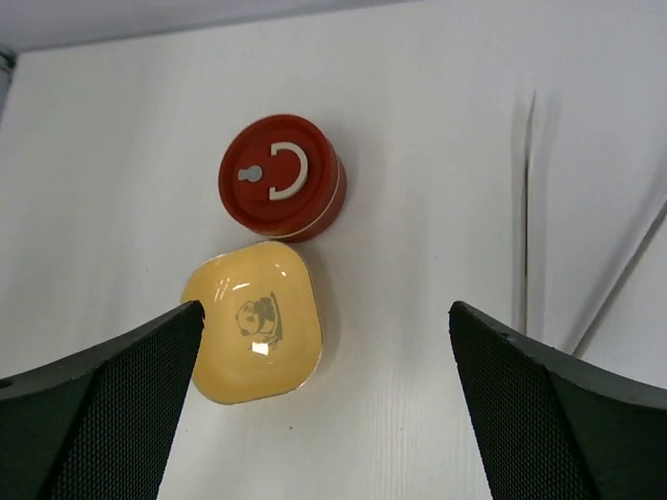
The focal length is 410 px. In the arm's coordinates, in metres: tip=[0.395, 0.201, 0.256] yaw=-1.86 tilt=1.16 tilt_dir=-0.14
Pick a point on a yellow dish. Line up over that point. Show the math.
Yellow dish: pixel (261, 349)
Where the gripper would land: (407, 342)
Error right in the picture: about -0.144 m
Error up in the picture: about -0.005 m
Picture right, in the arm's axes = (cos(yaw), sin(yaw)) = (cos(-1.86), sin(-1.86)) = (-0.285, -0.958)
Picture up, in the arm's axes = (-sin(yaw), cos(yaw)) = (0.958, -0.285)
Move = error right * picture right + error up * picture up = -0.144 * (-0.285, -0.958) + (-0.005) * (0.958, -0.285) = (0.036, 0.139) m
New position = tip + move = (0.395, 0.201) + (0.036, 0.139) = (0.431, 0.340) m
Distance to move = sqrt(0.036^2 + 0.139^2) = 0.144 m
Lined up before the move (within 0.02 m)? 0.144 >= 0.02, so no
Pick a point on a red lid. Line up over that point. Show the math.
Red lid: pixel (278, 179)
Where the gripper would land: (407, 342)
Error right in the picture: about -0.101 m
Error up in the picture: about 0.141 m
Picture right, in the arm's axes = (cos(yaw), sin(yaw)) = (cos(-1.86), sin(-1.86)) = (-0.285, -0.958)
Picture up, in the arm's axes = (-sin(yaw), cos(yaw)) = (0.958, -0.285)
Move = error right * picture right + error up * picture up = -0.101 * (-0.285, -0.958) + 0.141 * (0.958, -0.285) = (0.164, 0.057) m
New position = tip + move = (0.395, 0.201) + (0.164, 0.057) = (0.559, 0.258) m
Distance to move = sqrt(0.164^2 + 0.057^2) = 0.174 m
Lined up before the move (within 0.02 m)? 0.174 >= 0.02, so no
